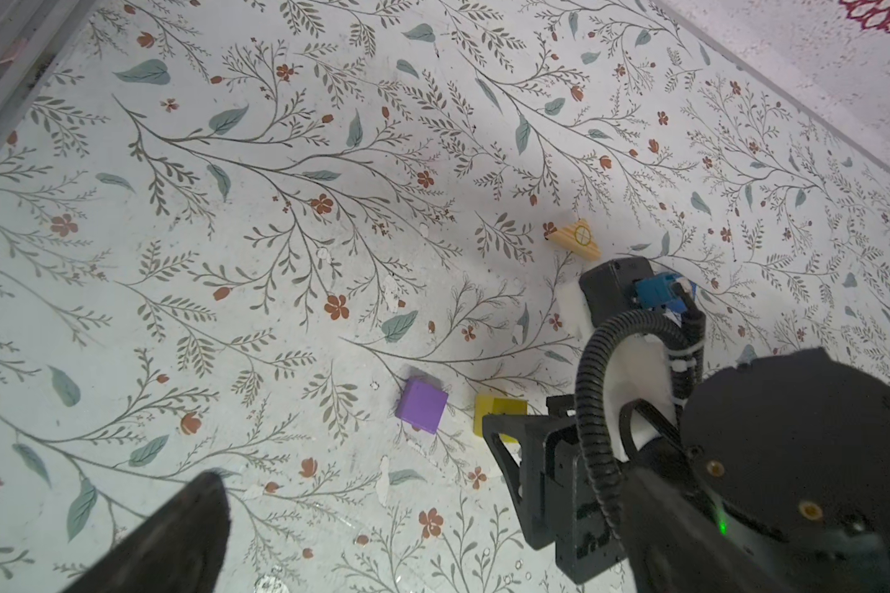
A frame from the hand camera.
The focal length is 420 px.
the purple cube at column 421, row 404 z distance from camera: 308 mm
the purple cube at column 421, row 404 lateral offset: 4 mm left
